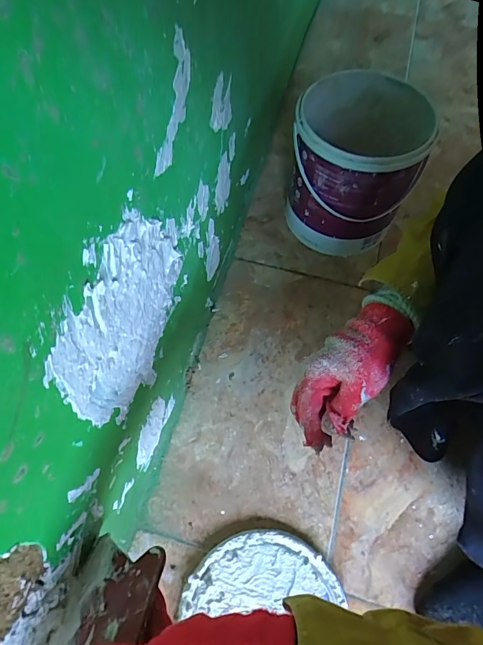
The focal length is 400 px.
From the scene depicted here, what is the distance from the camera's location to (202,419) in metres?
0.524

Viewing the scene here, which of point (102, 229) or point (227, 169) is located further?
point (227, 169)

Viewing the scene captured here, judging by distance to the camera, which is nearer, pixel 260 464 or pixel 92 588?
pixel 92 588

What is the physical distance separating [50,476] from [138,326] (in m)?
0.136

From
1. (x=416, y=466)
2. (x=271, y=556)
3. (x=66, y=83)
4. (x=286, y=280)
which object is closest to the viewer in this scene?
(x=66, y=83)

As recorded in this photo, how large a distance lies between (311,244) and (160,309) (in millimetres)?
332

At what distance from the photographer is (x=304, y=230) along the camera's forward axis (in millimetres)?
627

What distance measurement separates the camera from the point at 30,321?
0.713ft

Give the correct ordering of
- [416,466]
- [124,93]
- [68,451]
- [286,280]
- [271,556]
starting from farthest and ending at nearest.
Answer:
1. [286,280]
2. [416,466]
3. [271,556]
4. [68,451]
5. [124,93]

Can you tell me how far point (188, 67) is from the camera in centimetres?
33.8

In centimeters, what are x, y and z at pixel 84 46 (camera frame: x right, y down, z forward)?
(-8.2, -14.4, 20.7)

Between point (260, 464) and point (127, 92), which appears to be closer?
point (127, 92)

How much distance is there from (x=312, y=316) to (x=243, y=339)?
0.368 feet

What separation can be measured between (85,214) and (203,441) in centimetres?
35.0

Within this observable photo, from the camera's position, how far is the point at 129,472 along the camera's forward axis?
1.385 feet

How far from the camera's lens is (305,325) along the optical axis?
590 millimetres

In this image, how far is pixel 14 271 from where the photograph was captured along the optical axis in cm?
19.6

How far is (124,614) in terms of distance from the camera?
0.892 ft

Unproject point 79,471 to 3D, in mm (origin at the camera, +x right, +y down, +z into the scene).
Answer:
(-128, 118, 314)

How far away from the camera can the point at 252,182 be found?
71.8 cm

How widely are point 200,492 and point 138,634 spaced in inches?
9.05

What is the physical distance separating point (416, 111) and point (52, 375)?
575 millimetres

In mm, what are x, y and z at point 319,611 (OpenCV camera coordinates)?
(47, 174, 238)
